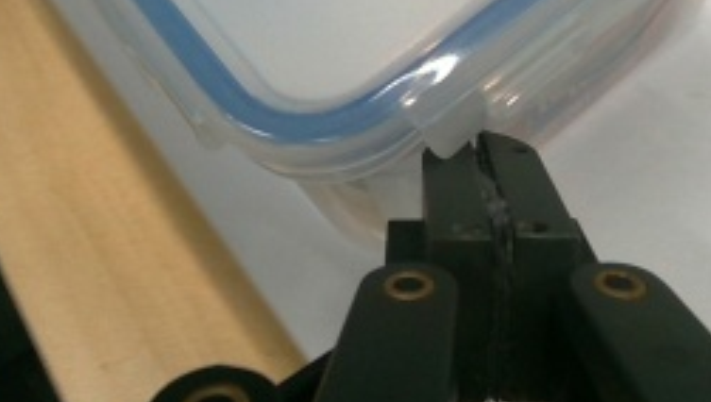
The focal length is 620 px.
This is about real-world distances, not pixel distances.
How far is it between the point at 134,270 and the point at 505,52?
125 mm

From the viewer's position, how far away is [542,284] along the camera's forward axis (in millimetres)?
75

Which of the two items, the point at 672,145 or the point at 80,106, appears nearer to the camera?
the point at 672,145

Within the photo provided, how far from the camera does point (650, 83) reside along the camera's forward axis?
0.476 ft

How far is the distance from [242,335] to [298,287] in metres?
0.022

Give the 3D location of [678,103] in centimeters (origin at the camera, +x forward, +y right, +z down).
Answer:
(14.2, 7.9, -2.4)

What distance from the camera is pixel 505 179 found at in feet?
0.287

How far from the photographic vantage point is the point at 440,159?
97mm

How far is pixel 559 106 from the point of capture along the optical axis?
145mm

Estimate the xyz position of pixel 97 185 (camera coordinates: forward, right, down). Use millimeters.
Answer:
(193, -76, -5)

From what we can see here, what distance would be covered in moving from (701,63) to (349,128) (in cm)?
9.8

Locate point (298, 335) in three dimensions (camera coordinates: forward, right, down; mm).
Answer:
(146, -12, 31)

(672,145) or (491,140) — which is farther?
(672,145)

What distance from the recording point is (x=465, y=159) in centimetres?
9.7

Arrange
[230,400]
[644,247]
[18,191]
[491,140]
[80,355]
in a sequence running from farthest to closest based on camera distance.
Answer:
1. [18,191]
2. [80,355]
3. [644,247]
4. [491,140]
5. [230,400]

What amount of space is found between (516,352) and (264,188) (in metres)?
0.099

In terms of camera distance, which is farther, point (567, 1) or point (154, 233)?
point (154, 233)

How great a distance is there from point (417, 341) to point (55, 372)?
0.143m

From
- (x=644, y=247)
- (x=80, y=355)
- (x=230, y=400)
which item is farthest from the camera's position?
(x=80, y=355)

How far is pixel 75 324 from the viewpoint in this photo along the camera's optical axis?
0.583 ft

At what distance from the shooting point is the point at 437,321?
0.064m

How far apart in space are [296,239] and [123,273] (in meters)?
0.055

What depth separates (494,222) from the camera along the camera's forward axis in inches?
3.17
